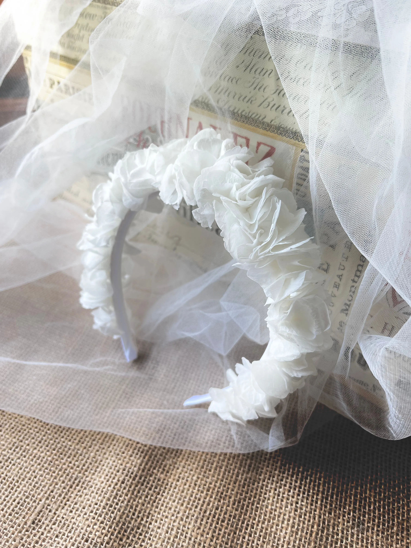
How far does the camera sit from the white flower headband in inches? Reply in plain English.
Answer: It's roughly 14.6 inches from the lens.
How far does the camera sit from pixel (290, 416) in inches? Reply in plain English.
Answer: It's roughly 17.1 inches from the lens.
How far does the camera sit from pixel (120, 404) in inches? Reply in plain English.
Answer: It's roughly 18.9 inches from the lens.
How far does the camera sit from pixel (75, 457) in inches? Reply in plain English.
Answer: It's roughly 17.3 inches from the lens.
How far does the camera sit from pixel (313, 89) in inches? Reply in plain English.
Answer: It's roughly 14.0 inches from the lens.
